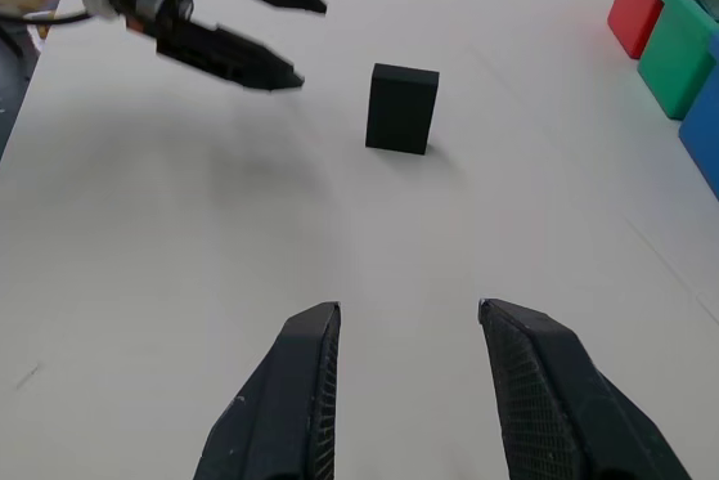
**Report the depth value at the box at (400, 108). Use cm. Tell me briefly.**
The camera is separated from the box at (400, 108) by 33.8 cm.

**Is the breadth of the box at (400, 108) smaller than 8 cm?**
Yes

